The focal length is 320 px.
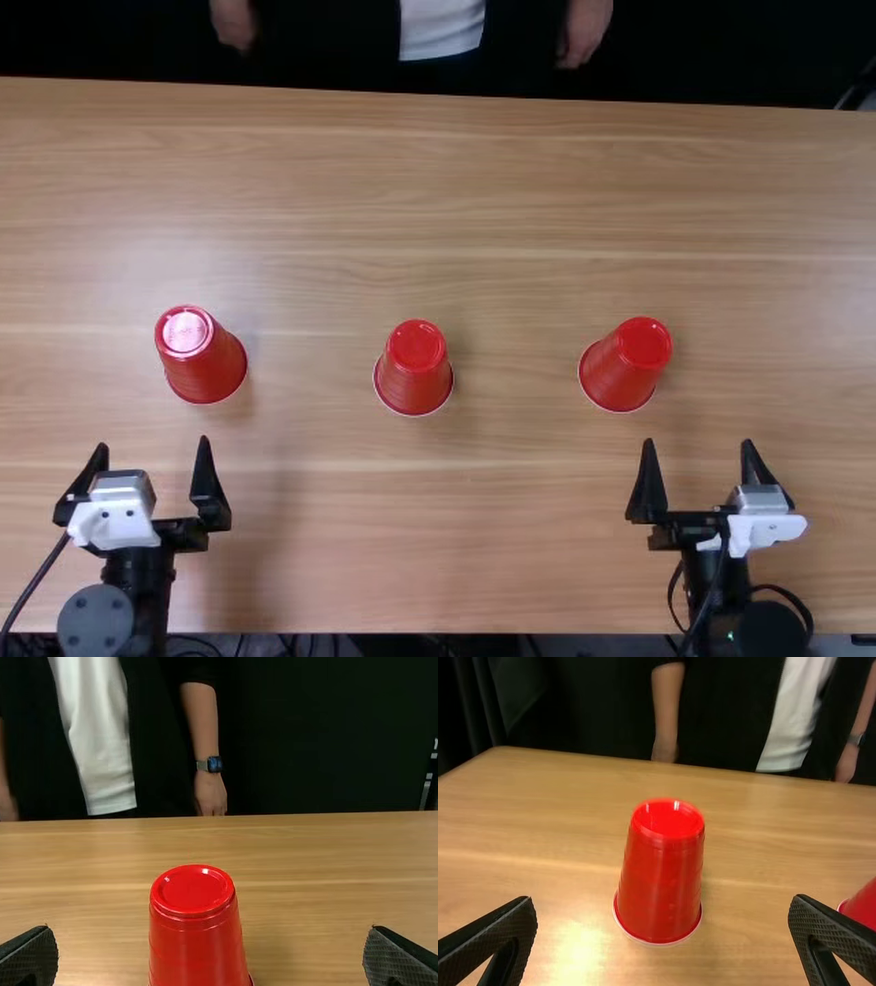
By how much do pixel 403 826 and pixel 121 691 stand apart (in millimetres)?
575

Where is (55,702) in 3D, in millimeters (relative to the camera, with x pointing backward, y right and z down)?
(-591, -306, -223)

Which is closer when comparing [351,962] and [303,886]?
[351,962]

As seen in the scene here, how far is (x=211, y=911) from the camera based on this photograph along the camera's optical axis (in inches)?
8.37

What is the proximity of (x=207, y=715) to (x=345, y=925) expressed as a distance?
47.2 centimetres

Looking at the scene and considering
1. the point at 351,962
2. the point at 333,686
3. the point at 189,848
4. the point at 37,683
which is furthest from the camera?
the point at 333,686

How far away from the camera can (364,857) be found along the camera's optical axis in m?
0.48

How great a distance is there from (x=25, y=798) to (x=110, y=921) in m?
0.44

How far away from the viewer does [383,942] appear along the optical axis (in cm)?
8.5

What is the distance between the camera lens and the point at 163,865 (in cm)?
48.2

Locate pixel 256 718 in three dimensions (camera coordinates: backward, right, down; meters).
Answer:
(-0.782, 0.088, -0.249)

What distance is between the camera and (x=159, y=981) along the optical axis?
230 millimetres

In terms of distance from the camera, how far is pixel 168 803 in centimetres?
67.9

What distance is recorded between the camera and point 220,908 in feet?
0.71

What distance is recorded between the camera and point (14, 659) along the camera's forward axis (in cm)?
55.9

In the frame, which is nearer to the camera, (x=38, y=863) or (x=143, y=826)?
(x=38, y=863)

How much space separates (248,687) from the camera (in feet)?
2.48

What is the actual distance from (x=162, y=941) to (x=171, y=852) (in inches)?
11.94

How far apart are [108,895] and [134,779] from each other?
0.989 ft

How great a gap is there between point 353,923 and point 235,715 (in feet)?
1.86

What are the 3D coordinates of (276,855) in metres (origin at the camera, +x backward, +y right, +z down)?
(-0.497, 0.088, 0.053)

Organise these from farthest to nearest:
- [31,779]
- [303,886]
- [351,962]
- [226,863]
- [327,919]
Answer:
[31,779], [226,863], [303,886], [327,919], [351,962]

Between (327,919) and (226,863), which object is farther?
(226,863)
